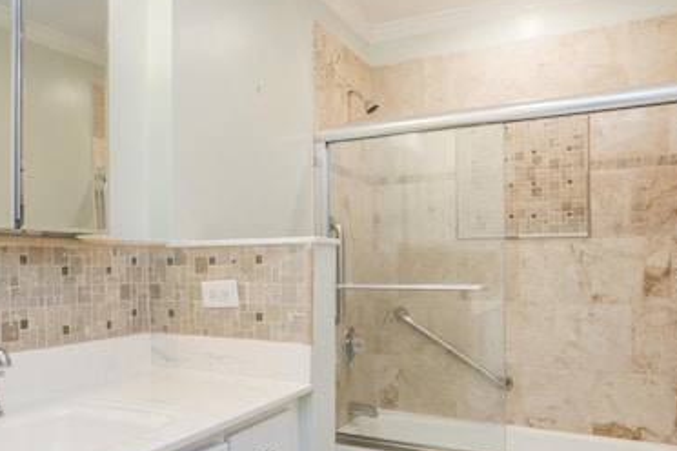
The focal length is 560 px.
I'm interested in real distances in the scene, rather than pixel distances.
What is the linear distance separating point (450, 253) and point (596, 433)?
1192mm

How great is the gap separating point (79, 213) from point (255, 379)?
686mm

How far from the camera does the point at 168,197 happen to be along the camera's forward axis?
70.0 inches

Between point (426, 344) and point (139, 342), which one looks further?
point (426, 344)

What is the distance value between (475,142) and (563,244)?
0.86 meters

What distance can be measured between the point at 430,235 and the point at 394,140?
1.53ft

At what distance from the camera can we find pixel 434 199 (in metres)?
2.63

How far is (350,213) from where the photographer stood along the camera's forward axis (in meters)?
2.72

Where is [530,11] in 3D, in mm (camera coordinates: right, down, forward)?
(991, -1125, 3160)

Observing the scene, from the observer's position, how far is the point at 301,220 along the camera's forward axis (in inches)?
104

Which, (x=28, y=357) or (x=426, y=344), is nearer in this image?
(x=28, y=357)

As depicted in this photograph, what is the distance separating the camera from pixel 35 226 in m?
1.34

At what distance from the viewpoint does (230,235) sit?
207cm

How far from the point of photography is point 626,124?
2935mm

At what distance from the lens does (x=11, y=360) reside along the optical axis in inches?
50.8

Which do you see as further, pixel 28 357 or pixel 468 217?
pixel 468 217

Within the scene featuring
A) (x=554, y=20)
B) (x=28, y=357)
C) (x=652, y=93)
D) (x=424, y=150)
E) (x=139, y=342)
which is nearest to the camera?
(x=28, y=357)

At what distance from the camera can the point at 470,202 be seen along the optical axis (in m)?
2.59

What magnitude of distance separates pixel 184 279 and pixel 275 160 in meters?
0.85

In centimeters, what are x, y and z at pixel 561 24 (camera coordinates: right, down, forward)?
(113, -103, 311)

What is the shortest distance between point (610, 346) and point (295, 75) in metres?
2.01

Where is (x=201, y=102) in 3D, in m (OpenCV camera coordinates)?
(-0.49, -0.43, 1.95)

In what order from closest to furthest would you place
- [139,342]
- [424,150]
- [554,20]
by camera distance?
1. [139,342]
2. [424,150]
3. [554,20]
